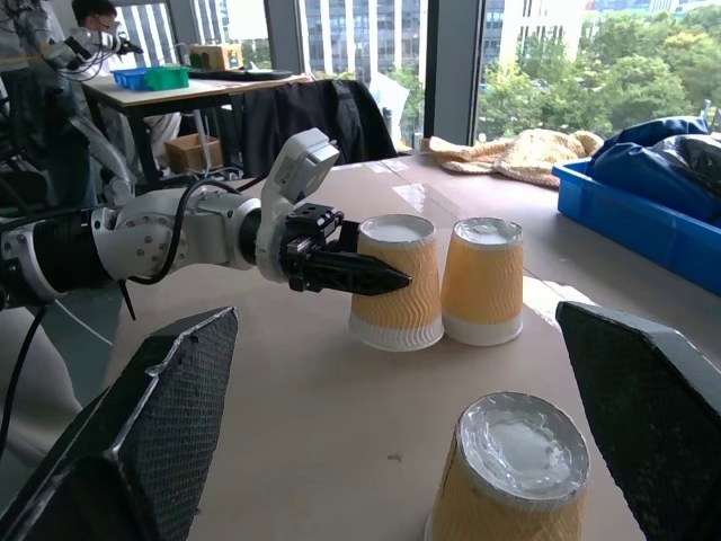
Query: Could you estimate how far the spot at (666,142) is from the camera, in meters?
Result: That's 0.45m.
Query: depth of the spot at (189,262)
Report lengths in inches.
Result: Somewhere near 14in.
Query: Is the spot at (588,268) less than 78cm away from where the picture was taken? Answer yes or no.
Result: Yes.
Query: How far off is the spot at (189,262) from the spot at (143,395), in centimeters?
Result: It's about 32cm.
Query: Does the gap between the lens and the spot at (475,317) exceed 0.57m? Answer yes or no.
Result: No.
